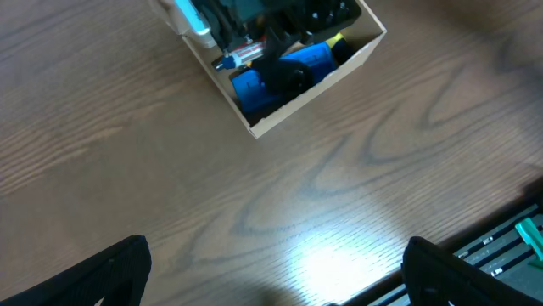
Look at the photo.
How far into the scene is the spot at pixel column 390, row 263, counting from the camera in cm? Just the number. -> 38.3
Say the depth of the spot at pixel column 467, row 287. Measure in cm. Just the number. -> 6.4
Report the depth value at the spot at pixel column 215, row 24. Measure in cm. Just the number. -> 18.9
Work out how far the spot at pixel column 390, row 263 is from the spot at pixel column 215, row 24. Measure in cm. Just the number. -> 37.1
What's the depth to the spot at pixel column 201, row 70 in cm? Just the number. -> 41.2
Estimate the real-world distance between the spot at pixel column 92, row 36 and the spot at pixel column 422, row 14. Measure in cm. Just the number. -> 50.2
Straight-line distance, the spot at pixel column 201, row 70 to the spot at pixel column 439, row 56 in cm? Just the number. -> 35.2
